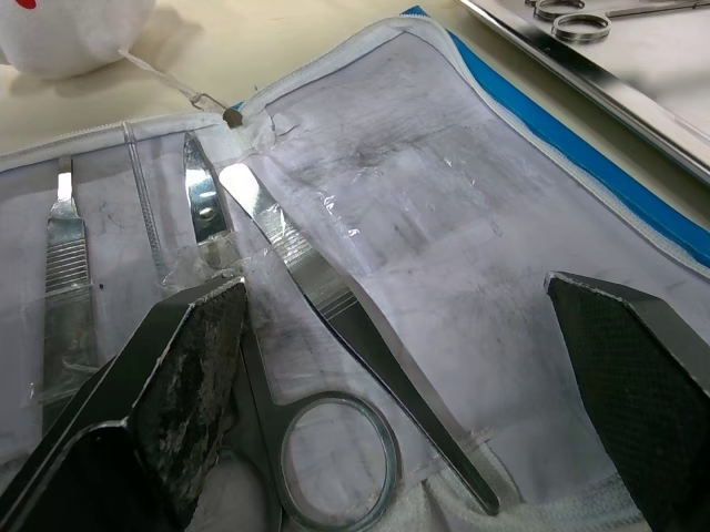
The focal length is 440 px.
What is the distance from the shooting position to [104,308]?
4.53 inches

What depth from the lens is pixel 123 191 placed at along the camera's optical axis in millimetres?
141

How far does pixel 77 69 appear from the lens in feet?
0.617

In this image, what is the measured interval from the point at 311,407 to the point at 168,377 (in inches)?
1.54

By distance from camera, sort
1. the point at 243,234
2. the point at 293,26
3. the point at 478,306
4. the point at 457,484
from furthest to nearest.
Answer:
the point at 293,26 → the point at 243,234 → the point at 478,306 → the point at 457,484

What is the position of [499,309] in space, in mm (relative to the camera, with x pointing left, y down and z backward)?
(-34, 12, -106)

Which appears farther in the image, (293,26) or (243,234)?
(293,26)

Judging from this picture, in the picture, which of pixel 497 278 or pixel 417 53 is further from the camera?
pixel 417 53

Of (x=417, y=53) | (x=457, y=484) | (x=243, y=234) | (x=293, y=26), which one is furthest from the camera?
(x=293, y=26)

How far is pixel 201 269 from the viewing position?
117 mm

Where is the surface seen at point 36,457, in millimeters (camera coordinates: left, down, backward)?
(40, 24, -53)

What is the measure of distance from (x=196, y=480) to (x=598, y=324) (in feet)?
0.247

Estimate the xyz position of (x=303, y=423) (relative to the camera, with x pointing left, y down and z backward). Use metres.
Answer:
(0.011, 0.035, -0.093)

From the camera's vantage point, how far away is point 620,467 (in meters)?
0.073

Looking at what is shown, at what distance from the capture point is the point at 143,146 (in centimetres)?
15.1

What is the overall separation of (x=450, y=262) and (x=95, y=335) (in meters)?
0.093

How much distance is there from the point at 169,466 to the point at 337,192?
0.293ft

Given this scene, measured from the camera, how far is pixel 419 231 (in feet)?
0.399

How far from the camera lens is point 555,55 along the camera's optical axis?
0.161 meters

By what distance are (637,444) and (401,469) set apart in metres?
0.041

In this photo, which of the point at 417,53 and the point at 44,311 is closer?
the point at 44,311

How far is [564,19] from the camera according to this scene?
0.207 meters

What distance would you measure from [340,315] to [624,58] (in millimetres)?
179
